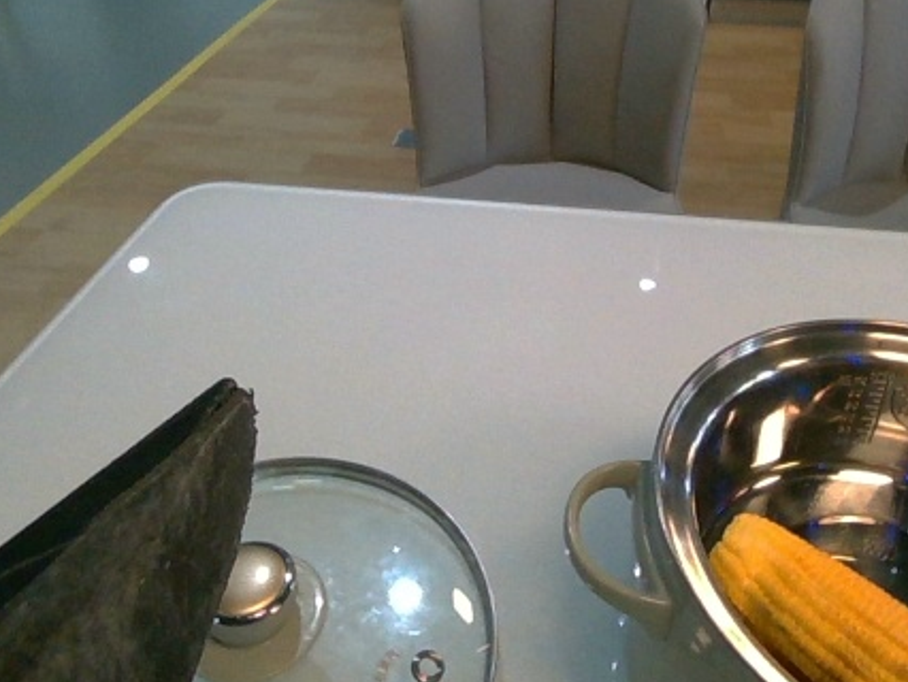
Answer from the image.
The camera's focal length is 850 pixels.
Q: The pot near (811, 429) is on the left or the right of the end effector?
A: right
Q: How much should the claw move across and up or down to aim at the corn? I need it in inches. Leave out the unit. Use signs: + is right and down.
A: 4.9, 8.9
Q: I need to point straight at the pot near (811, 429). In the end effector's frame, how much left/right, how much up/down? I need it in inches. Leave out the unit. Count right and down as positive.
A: 5.6, 9.3
